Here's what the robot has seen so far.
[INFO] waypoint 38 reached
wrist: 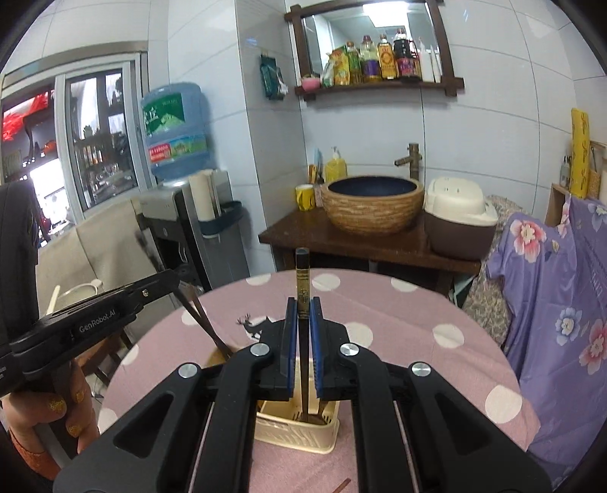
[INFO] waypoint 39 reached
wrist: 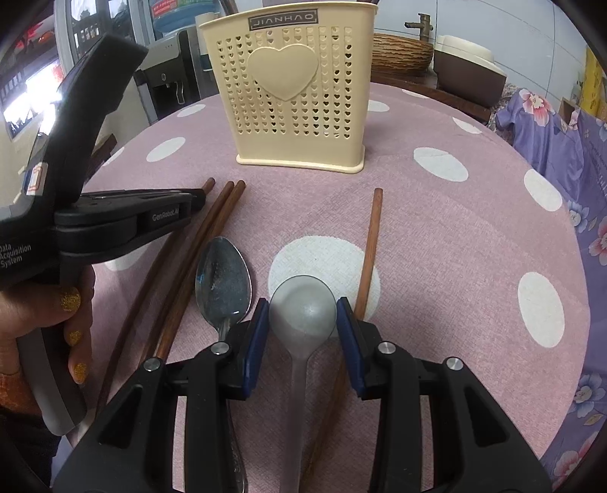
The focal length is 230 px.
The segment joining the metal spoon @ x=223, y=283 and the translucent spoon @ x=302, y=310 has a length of 4.9 centimetres.
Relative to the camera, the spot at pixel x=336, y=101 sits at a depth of 15.9 centimetres.
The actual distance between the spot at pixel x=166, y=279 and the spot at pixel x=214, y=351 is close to 10.2 centimetres.
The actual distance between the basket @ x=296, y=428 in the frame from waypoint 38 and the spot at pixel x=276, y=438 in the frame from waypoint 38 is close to 9.8 centimetres.
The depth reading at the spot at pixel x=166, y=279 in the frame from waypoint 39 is 15.0 centimetres.
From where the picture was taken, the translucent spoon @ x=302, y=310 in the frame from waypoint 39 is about 12.3 centimetres away.
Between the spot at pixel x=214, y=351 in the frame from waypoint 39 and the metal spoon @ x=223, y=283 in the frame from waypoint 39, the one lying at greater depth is the metal spoon @ x=223, y=283 in the frame from waypoint 39.
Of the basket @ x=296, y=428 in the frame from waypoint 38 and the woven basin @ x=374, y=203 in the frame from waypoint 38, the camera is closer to the basket.
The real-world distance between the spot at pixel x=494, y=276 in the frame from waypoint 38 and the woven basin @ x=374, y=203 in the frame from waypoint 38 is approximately 43.6 centimetres.
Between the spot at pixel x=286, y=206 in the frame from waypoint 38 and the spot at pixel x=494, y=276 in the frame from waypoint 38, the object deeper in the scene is the spot at pixel x=286, y=206 in the frame from waypoint 38.
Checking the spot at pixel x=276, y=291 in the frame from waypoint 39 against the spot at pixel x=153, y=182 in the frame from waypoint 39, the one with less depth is the spot at pixel x=276, y=291 in the frame from waypoint 39.
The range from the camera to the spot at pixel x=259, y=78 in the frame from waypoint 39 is 15.3 centimetres.
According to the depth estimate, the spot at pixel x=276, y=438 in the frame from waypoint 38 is 21.9 centimetres from the camera.
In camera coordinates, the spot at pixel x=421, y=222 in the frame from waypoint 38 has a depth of 81.0 centimetres.
